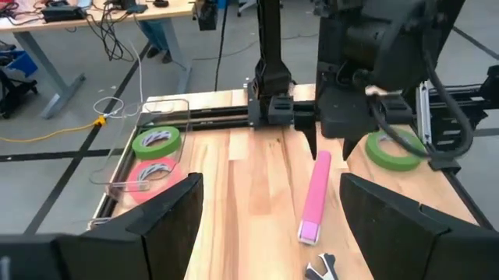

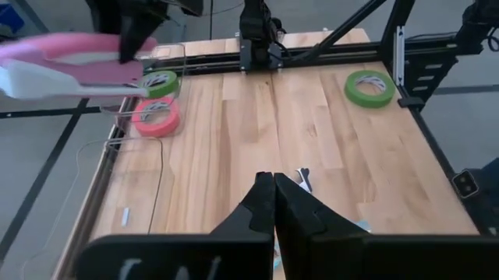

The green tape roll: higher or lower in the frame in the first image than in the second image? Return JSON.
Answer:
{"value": "lower"}
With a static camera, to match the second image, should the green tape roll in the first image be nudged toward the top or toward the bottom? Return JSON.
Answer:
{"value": "toward the top"}
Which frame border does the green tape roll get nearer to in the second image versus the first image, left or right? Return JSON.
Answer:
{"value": "right"}
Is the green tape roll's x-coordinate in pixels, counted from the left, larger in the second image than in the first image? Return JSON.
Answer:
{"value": "yes"}
